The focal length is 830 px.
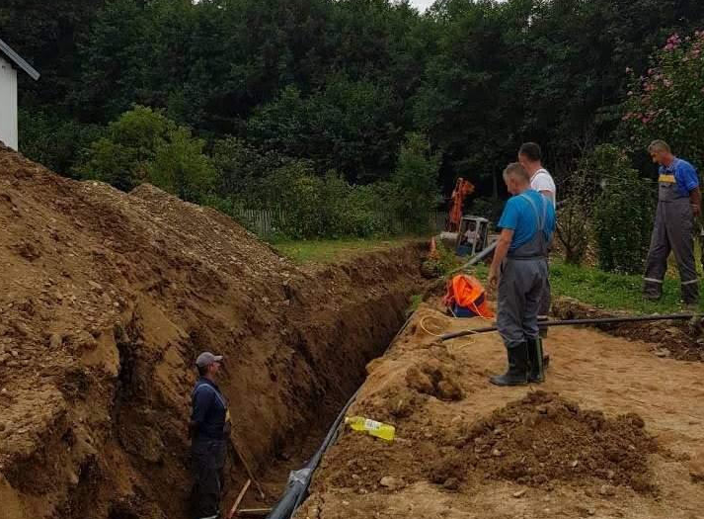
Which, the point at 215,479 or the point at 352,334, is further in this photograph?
the point at 352,334

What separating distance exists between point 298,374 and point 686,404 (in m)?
5.65

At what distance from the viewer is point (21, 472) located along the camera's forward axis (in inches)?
211

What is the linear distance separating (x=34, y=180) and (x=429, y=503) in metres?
7.29

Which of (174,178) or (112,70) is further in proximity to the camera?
(112,70)

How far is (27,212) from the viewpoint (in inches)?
354

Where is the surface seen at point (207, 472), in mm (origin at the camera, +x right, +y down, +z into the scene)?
(-1320, 1943, 7573)

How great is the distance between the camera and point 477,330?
942 cm

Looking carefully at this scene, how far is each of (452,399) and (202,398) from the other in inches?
89.3

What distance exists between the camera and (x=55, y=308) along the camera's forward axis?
24.2 ft

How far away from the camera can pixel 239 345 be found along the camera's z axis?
10286 millimetres

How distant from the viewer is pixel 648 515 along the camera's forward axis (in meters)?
4.72

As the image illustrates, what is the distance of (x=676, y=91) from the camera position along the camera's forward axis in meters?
13.0

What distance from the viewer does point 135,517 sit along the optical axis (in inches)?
260

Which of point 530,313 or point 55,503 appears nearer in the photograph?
point 55,503

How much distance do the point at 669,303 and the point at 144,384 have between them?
6.42 meters

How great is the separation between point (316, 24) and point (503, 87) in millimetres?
11354

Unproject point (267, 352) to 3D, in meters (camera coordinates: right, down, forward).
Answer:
(-1.10, 1.20, 10.77)

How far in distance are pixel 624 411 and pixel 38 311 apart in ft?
16.3

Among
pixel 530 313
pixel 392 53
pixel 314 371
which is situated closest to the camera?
pixel 530 313

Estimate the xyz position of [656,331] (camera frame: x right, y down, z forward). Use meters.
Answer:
(3.41, 0.81, 9.39)

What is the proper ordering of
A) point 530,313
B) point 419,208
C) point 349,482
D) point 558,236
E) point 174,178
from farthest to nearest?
point 419,208, point 174,178, point 558,236, point 530,313, point 349,482

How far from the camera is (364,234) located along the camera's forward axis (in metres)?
21.1
